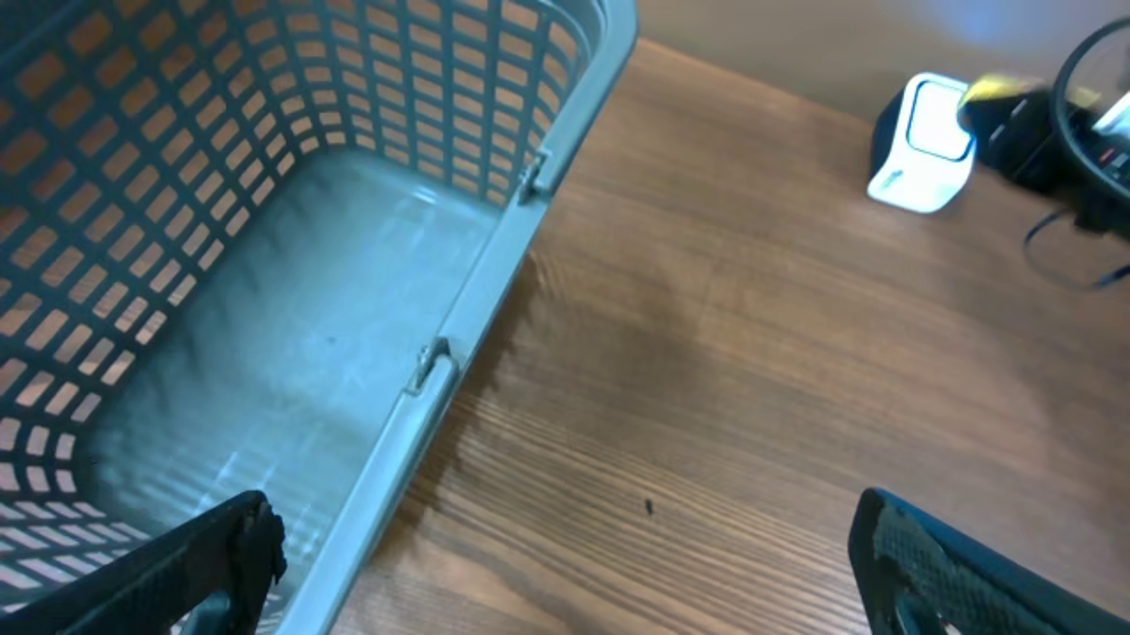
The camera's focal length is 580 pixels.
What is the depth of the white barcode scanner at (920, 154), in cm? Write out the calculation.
Actual size ~ 14.6 cm
Edge pixels: (907, 209), (941, 76)
Size in the image = sqrt((941 - 907)**2 + (209 - 76)**2) = 137 px
Depth = focal length * actual size / size in the image = 580 * 14.6 / 137 = 61.8 cm
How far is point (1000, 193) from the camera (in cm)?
68.8
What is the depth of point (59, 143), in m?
0.324
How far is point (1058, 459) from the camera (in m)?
0.551
